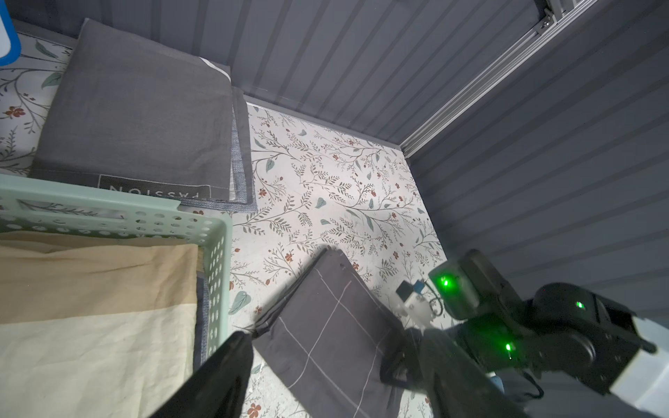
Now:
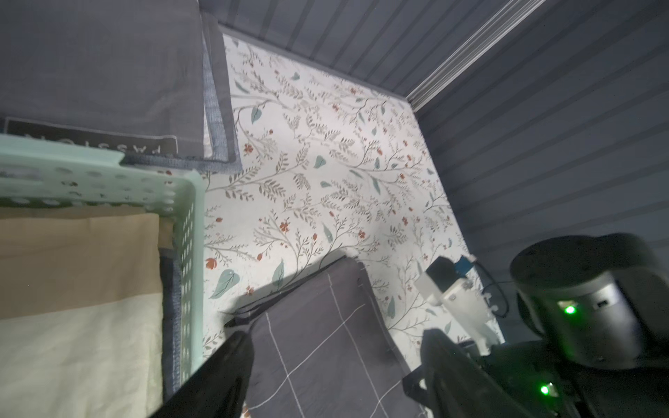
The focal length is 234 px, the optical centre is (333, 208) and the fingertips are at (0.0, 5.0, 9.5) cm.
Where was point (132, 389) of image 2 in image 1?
[174, 374]
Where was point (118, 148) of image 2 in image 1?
[169, 195]
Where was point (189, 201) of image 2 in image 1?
[219, 235]
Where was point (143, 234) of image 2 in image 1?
[187, 259]
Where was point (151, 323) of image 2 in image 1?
[189, 325]
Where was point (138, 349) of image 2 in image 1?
[179, 344]
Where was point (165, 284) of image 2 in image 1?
[198, 298]
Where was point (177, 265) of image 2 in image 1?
[206, 284]
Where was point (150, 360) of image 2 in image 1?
[187, 353]
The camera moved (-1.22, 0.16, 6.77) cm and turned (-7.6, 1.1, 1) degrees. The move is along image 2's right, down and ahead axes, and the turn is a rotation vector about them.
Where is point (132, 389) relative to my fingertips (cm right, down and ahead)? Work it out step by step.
Same point in image 1: (174, 374)
Lens distortion: small
Without the rotation = (174, 374) rotated by (7.6, -1.1, -1) degrees = (183, 335)
Disparity in y = 335 − 389 = -54 px
Pixels from centre = 335 − 208 = 127 px
Depth = (focal length × move down − pixels from centre × move ahead) ÷ disparity = (234 × 0.16 − 127 × 6.77) ÷ (-54) = (37.44 − 859.79) ÷ (-54) = -822.35 ÷ (-54) = 15.2 cm
Right of the camera ≈ -13.1 cm
Down from the camera ≈ 11.0 cm
From the fingertips = (right, down, depth) − fingertips = (-13.1, 11.0, 15.2) − (0.0, 5.0, 9.5) = (-13.1, 6.0, 5.7) cm
Between the fingers? no
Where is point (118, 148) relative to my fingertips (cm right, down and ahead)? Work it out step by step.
Same point in image 1: (169, 195)
Lens distortion: small
Without the rotation = (169, 195) rotated by (7.6, -1.1, -1) degrees = (159, 166)
Disparity in x = 159 − 118 = 41 px
Pixels from centre = 159 − 333 = -174 px
Depth = (focal length × move right − pixels from centre × move ahead) ÷ disparity = (234 × (-1.22) − (-174) × 6.77) ÷ 41 = (-285.48 − (-1177.98)) ÷ 41 = 892.5 ÷ 41 = 21.8 cm
Right of the camera ≈ -20.1 cm
Down from the camera ≈ -5.2 cm
From the fingertips = (right, down, depth) − fingertips = (-20.1, -5.2, 21.8) − (0.0, 5.0, 9.5) = (-20.1, -10.2, 12.3) cm
Between the fingers? no
